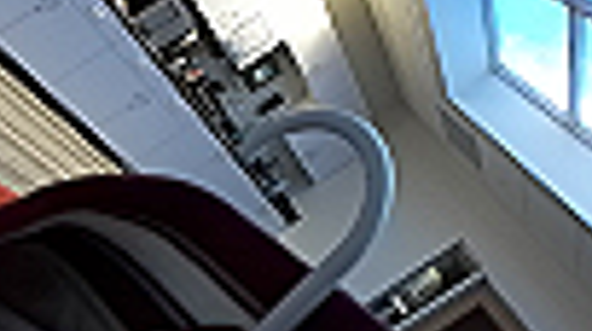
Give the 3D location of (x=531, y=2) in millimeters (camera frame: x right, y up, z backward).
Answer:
(1726, 1193, -3802)

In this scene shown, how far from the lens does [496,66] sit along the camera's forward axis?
470.5cm

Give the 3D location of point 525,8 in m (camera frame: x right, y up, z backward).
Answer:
(1.729, 1.181, -3.905)

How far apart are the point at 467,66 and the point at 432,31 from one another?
55.1 centimetres

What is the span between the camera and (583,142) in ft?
13.307

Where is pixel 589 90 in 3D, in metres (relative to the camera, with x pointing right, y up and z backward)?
(2.118, 0.545, -3.718)

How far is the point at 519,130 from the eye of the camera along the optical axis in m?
4.332

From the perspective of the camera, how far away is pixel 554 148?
413.1 cm

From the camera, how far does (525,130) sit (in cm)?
431.5

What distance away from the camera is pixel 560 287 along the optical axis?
4212mm

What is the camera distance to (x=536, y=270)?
4.349 metres

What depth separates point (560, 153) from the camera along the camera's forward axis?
13.378ft

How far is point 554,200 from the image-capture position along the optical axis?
3941 millimetres
